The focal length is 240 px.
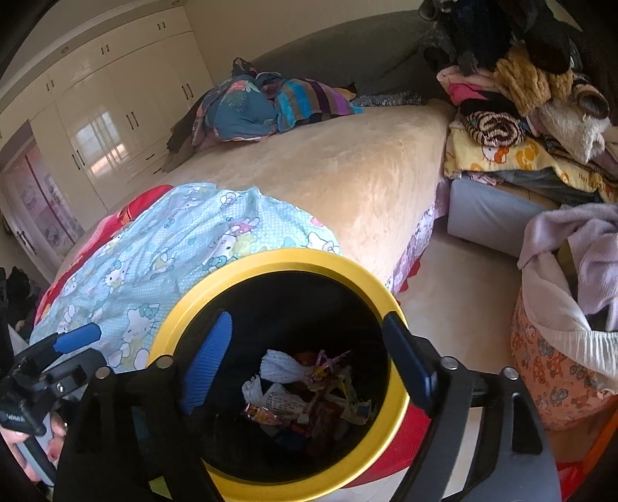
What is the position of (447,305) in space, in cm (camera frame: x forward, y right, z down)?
(66.8, 46.1, 17.1)

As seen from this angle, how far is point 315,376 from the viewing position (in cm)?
32.6

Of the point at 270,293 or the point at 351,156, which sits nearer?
the point at 270,293

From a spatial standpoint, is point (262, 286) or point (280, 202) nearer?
point (262, 286)

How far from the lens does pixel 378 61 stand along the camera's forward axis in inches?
39.99

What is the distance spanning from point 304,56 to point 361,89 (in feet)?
1.781

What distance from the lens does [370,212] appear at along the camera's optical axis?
1.563 ft

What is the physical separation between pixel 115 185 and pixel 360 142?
2.849m

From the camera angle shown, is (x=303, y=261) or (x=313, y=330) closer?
(x=303, y=261)

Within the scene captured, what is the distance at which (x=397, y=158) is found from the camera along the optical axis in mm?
543

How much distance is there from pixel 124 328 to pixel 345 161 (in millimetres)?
576

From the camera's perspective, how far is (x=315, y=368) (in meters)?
0.339

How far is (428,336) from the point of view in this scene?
623 mm

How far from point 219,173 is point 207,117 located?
0.728 m

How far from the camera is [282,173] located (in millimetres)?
592

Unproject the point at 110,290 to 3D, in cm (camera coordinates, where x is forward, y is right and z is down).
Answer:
(41.8, -47.2, 9.1)

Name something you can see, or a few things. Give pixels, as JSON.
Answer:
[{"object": "bin", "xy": [390, 309]}]

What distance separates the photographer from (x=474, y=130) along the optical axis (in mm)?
545
